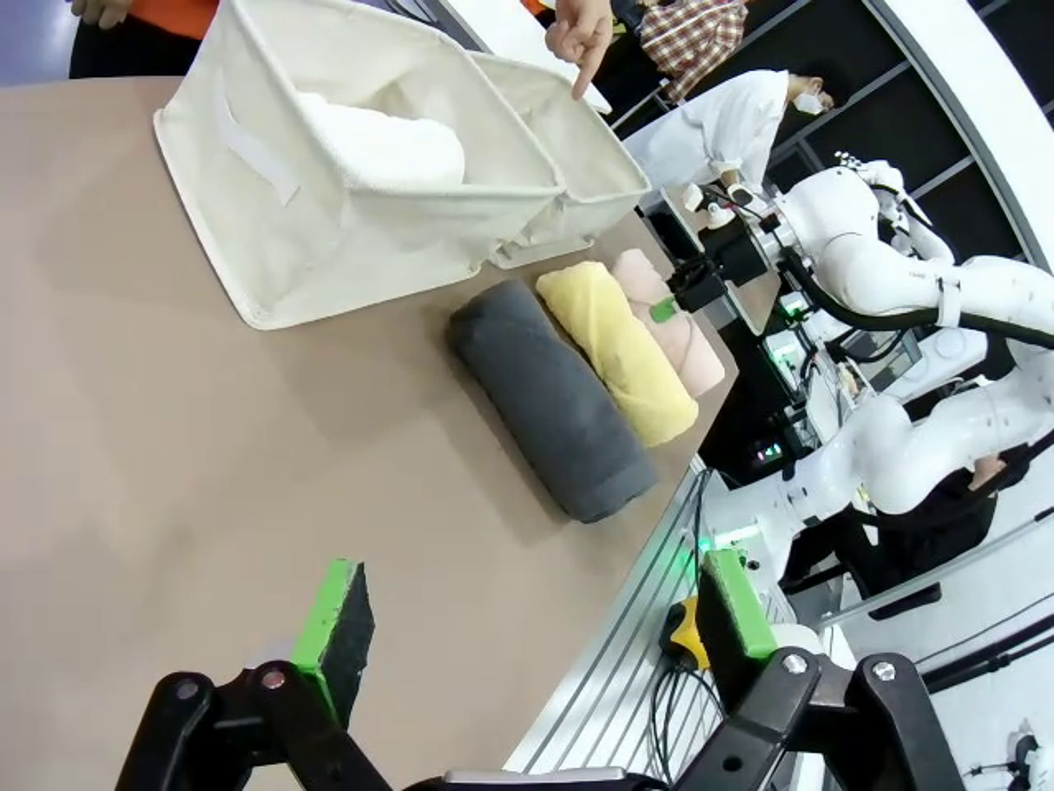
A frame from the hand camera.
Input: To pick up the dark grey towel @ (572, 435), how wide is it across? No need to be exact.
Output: ~0.08 m.
